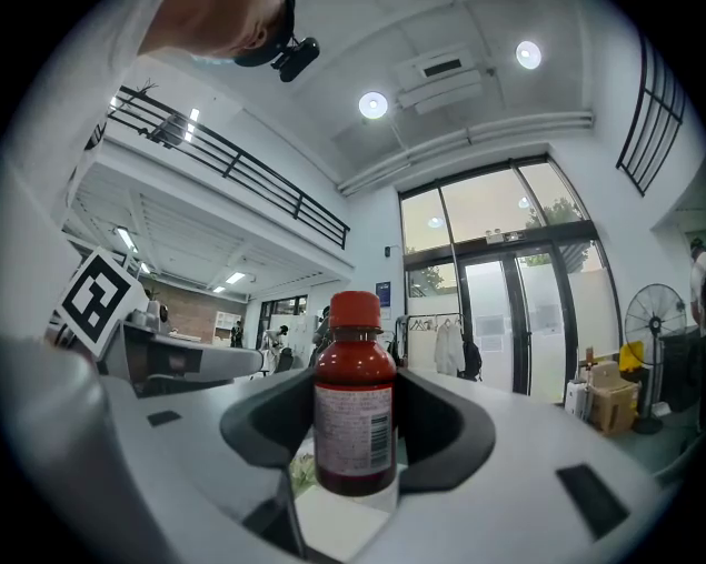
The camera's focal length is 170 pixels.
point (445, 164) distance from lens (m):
2.8
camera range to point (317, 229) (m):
3.2
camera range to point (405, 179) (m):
3.4
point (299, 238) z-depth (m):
2.6
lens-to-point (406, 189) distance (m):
3.6
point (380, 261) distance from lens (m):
3.1
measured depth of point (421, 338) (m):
2.5
